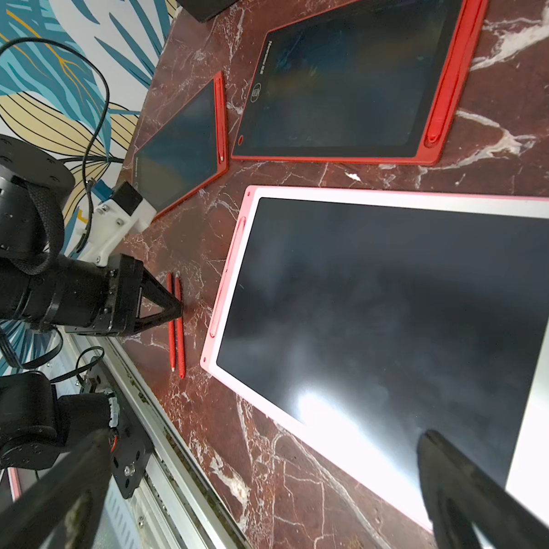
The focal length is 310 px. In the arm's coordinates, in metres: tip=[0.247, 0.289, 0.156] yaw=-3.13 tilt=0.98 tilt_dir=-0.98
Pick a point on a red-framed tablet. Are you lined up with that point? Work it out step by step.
Red-framed tablet: pixel (362, 71)
Going straight down, the gripper lands at: (399, 409)
Error right in the picture ≈ 0.002 m
Error up in the picture ≈ 0.253 m
Picture right, in the arm's axes = (cos(yaw), sin(yaw)) = (cos(-3.13), sin(-3.13)) = (-1.000, -0.012)
Picture up, in the arm's axes = (-sin(yaw), cos(yaw)) = (0.012, -1.000)
Move = error right · picture right + error up · picture up = 0.002 · (-1.000, -0.012) + 0.253 · (0.012, -1.000) = (0.001, -0.253) m
New position = tip + move = (0.247, 0.289) + (0.001, -0.253) = (0.248, 0.036) m
Length of the move = √(0.001² + (-0.253)²) = 0.253 m
Lined up (within 0.02 m)? 0.253 ≥ 0.02, so no
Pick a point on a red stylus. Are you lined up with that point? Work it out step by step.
Red stylus: pixel (182, 368)
Going straight down, the gripper lands at: (399, 409)
Error right in the picture ≈ -0.235 m
Error up in the picture ≈ 0.025 m
Picture right, in the arm's axes = (cos(yaw), sin(yaw)) = (cos(-3.13), sin(-3.13)) = (-1.000, -0.012)
Picture up, in the arm's axes = (-sin(yaw), cos(yaw)) = (0.012, -1.000)
Move = error right · picture right + error up · picture up = -0.235 · (-1.000, -0.012) + 0.025 · (0.012, -1.000) = (0.235, -0.022) m
New position = tip + move = (0.247, 0.289) + (0.235, -0.022) = (0.482, 0.267) m
Length of the move = √(0.235² + (-0.022)²) = 0.236 m
Lined up (within 0.02 m)? 0.236 ≥ 0.02, so no
